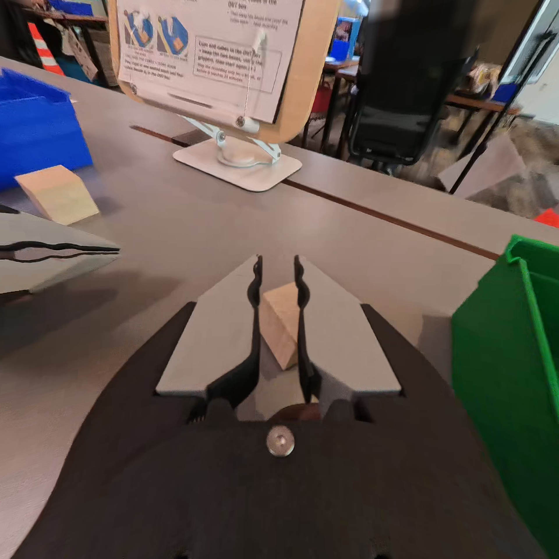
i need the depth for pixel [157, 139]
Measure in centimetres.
Approx. 52.0 centimeters

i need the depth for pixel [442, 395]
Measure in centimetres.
Approx. 6.3 centimeters

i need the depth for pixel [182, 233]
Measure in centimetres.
Approx. 31.9 centimeters

